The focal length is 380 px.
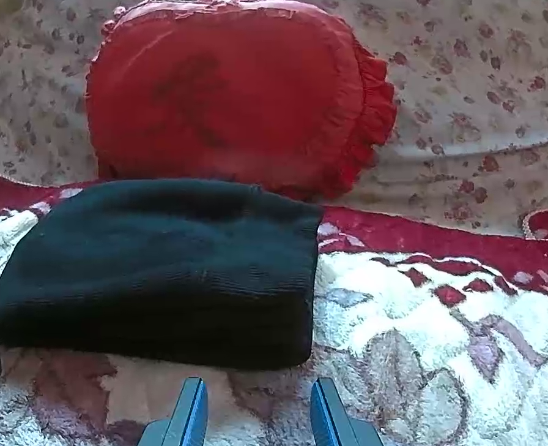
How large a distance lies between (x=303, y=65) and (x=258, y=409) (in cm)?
38.8

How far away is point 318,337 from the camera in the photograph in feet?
0.688

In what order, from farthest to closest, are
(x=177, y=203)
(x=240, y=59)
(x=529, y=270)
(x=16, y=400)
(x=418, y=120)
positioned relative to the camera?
(x=418, y=120)
(x=240, y=59)
(x=529, y=270)
(x=177, y=203)
(x=16, y=400)

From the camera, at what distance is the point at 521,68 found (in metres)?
0.510

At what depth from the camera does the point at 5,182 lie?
0.501 meters

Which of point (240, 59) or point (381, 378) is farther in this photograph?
point (240, 59)

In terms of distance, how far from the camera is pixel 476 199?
0.492 metres

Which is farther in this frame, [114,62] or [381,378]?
[114,62]

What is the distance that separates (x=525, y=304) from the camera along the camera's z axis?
0.793 feet

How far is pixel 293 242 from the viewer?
0.227 metres

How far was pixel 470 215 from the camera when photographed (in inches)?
19.57

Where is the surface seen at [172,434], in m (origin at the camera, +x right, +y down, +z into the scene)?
(-0.025, 0.052, 0.081)

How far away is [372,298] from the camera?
0.238 m

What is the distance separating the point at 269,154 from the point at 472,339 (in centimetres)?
31.9

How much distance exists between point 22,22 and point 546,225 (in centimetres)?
107.8

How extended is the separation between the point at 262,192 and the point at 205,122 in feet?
0.727

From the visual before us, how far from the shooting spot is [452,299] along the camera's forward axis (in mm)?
247

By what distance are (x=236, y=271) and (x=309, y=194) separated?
327 millimetres

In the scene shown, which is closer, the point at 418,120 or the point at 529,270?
the point at 529,270

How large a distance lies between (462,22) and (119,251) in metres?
0.619

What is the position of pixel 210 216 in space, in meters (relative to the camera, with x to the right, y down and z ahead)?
(-0.043, -0.005, 0.253)

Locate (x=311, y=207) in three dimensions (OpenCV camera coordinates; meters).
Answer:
(0.026, -0.011, 0.267)

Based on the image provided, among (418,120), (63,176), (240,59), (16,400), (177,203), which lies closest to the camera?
(16,400)
